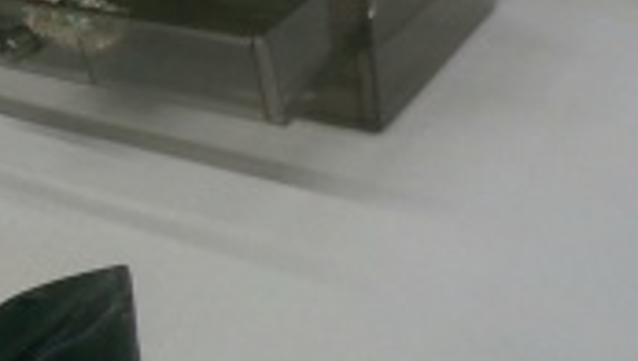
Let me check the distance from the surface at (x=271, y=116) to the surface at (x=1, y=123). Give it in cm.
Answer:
roughly 15.0 centimeters
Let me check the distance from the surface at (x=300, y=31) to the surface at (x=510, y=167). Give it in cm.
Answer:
roughly 9.2 centimeters
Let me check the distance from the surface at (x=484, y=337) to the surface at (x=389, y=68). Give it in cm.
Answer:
roughly 12.6 centimeters
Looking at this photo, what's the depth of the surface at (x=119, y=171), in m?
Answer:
Roughly 0.321 meters from the viewpoint.
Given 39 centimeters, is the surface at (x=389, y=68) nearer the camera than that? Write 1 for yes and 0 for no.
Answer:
1
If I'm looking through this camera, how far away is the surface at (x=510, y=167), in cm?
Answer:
The surface at (x=510, y=167) sits about 29.4 centimeters away.
